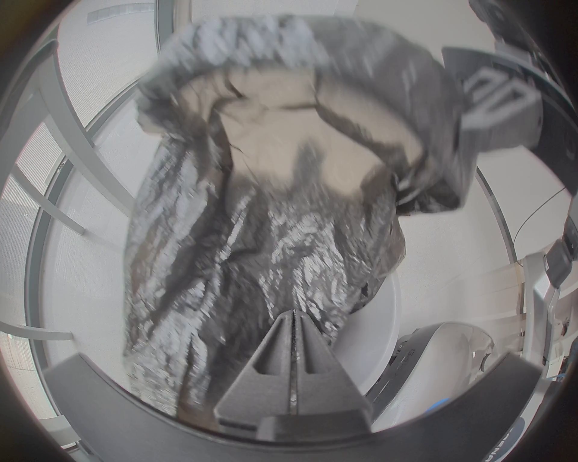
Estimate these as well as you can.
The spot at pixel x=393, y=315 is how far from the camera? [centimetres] 12.6
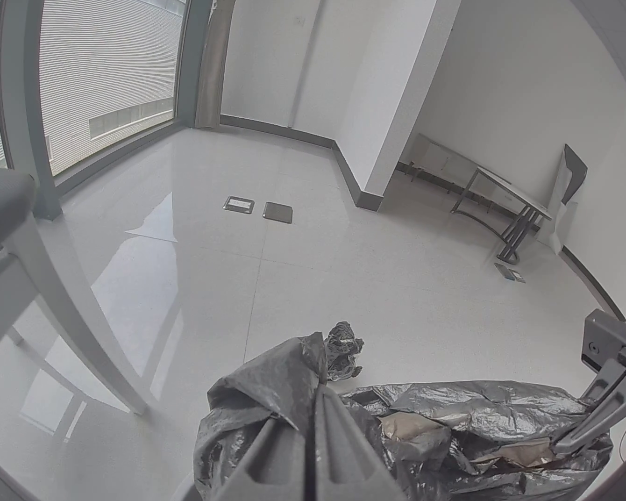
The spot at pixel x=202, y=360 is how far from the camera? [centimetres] 46.2
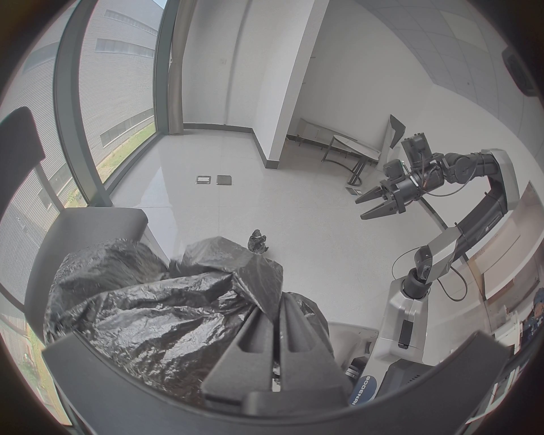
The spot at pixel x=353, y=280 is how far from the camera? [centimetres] 79.8
